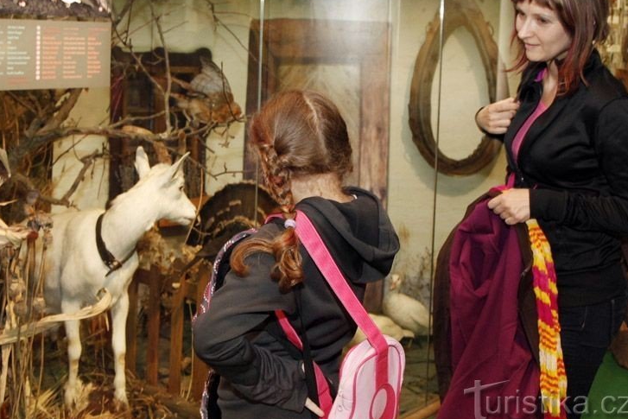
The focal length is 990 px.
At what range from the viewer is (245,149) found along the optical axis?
3019 millimetres

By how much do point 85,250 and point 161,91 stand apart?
51 centimetres

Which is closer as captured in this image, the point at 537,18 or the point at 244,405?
the point at 244,405

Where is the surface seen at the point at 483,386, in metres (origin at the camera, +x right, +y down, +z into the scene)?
(0.41, 0.43, 2.41)

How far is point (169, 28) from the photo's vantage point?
9.31ft

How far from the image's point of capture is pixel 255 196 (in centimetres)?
307

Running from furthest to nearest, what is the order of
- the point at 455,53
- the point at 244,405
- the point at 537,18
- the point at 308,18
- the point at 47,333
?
the point at 455,53 → the point at 308,18 → the point at 47,333 → the point at 537,18 → the point at 244,405

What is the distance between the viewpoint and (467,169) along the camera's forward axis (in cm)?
410

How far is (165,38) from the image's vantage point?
9.28ft

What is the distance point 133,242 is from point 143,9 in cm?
67

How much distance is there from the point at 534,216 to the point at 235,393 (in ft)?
2.84

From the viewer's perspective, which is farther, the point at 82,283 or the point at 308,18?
the point at 308,18

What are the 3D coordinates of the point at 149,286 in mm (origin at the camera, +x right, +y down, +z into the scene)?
(-485, 227, 2910)

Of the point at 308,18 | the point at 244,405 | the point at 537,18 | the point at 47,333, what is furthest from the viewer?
the point at 308,18

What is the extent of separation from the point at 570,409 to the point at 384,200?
159cm

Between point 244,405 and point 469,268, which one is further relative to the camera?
point 469,268

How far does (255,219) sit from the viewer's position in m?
3.09

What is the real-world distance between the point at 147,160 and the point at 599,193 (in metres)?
1.27

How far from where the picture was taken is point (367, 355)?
1738 mm

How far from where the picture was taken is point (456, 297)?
8.17 feet

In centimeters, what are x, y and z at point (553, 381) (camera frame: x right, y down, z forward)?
(54, 39, 229)

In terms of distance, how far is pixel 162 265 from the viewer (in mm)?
2918

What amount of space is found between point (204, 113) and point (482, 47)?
1.57m
